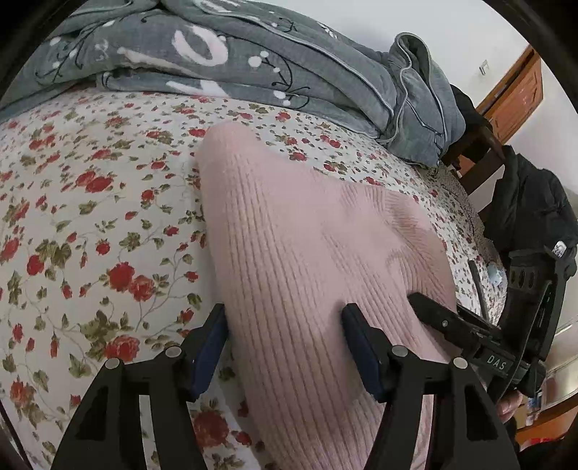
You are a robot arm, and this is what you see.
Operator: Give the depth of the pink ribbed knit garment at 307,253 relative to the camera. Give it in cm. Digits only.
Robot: 13.0
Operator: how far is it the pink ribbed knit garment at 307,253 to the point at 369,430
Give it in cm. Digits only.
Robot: 10.6
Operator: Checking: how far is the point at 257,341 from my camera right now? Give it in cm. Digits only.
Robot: 10.0
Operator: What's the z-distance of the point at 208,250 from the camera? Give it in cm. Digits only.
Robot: 14.9
